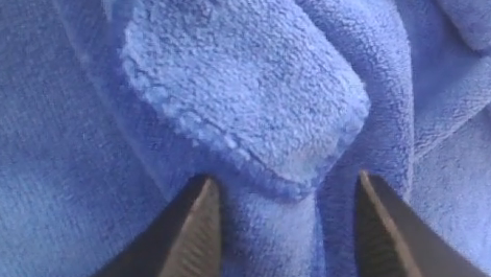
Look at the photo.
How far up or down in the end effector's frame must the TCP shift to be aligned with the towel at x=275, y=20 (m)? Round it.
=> up by 0.04 metres
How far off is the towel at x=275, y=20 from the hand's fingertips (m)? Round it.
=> 0.04 metres
